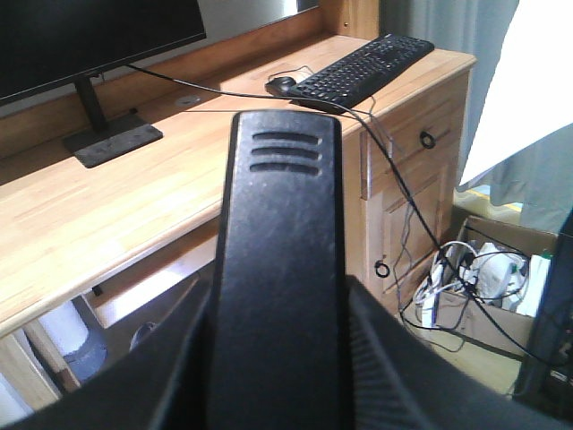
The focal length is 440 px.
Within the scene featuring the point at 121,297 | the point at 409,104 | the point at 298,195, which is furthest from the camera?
the point at 409,104

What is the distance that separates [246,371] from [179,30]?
0.965 metres

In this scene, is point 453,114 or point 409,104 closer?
point 409,104

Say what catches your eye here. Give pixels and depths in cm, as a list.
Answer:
- stapler (285, 225): 10.8 cm

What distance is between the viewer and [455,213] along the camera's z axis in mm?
1792

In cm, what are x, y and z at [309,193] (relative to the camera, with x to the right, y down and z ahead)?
(0.9, 0.0, 11.3)

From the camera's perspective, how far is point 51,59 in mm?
819

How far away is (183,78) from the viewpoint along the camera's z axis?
3.978 ft

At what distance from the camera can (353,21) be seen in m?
1.374

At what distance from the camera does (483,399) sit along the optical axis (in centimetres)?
6.8

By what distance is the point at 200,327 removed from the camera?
3.66 inches

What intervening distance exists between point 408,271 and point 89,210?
0.981 metres

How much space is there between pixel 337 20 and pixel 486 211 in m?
0.983

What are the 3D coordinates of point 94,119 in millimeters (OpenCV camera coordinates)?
(-410, -169, 1007)

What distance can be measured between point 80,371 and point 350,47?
4.190ft

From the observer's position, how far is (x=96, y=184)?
836 millimetres

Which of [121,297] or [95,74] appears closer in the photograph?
[121,297]

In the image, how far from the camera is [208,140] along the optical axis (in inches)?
36.54
